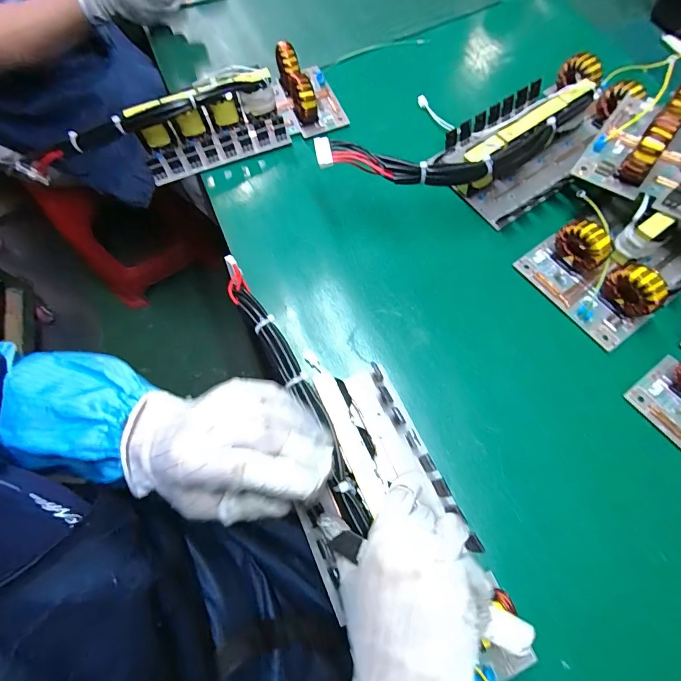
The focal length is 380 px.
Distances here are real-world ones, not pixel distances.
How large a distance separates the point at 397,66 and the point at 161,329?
1.094 m

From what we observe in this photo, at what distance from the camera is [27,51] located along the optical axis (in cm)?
61.2

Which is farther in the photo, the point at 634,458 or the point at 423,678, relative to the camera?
the point at 634,458

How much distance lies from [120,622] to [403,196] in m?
0.448

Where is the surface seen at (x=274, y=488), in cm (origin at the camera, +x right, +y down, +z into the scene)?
(-3.8, 8.6, 22.1)

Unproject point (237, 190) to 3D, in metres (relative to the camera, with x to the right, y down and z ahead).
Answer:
(-0.137, -0.200, 0.512)

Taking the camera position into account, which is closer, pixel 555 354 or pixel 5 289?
pixel 555 354

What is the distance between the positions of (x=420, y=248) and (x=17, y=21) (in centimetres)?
70.8

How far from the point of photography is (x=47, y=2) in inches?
22.64

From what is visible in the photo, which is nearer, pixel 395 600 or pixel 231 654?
pixel 395 600

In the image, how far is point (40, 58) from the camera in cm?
63.6

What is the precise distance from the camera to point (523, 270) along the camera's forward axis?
42.0cm

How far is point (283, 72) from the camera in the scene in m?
0.524

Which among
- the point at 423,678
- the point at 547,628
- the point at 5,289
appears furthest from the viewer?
the point at 5,289

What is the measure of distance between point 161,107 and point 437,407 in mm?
460

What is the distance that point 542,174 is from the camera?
466 millimetres

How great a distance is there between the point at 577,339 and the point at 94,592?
43.6 cm

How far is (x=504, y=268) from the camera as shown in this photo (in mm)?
426

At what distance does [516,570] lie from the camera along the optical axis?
0.320 m

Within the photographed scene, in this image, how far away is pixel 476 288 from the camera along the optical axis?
419 millimetres

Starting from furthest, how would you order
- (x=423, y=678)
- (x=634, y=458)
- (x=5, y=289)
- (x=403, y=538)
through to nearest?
(x=5, y=289)
(x=634, y=458)
(x=403, y=538)
(x=423, y=678)

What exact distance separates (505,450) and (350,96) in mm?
508

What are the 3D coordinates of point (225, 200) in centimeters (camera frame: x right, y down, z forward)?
(-15.2, -18.5, 50.7)
